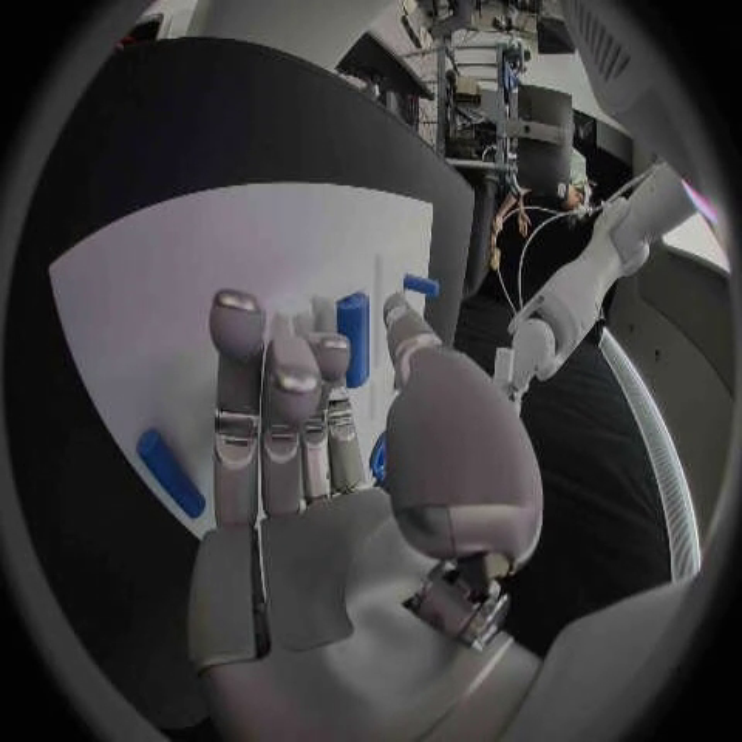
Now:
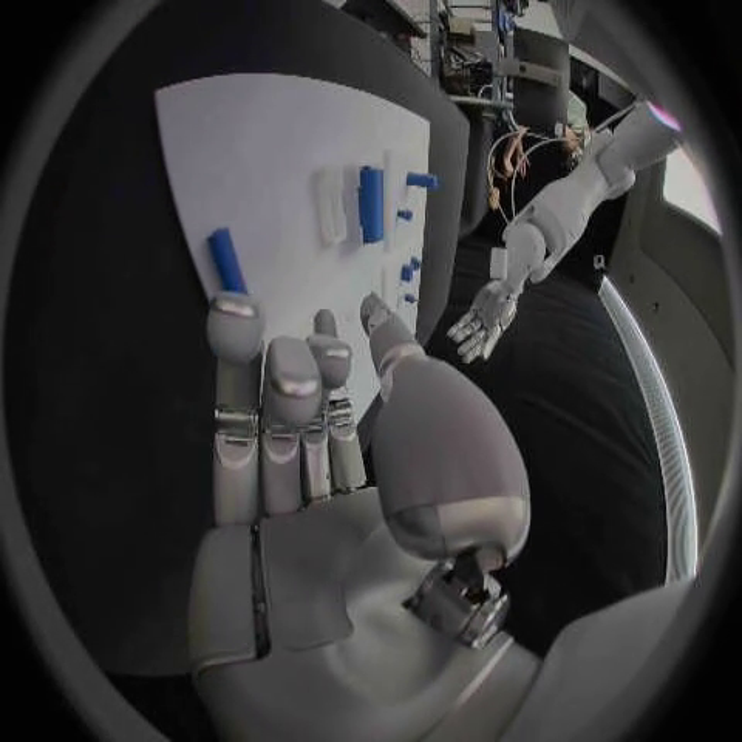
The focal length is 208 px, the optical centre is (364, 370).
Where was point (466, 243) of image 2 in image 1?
[467, 304]
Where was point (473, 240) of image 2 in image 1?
[474, 300]
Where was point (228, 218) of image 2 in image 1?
[164, 414]
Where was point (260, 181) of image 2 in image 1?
[199, 358]
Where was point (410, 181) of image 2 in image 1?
[407, 285]
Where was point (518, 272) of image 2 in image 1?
[524, 371]
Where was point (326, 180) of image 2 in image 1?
[294, 326]
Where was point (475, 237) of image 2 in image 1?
[476, 297]
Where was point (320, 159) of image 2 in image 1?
[284, 301]
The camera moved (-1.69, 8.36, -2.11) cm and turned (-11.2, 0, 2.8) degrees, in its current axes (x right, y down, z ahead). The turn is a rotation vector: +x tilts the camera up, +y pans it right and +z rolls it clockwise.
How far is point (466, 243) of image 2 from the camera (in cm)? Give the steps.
Same point in image 1: (467, 304)
Lens distortion: too large to triangulate
Depth ≈ 217.8 cm
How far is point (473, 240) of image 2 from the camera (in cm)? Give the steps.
Same point in image 1: (474, 300)
Lens distortion: too large to triangulate
Depth ≈ 224.5 cm
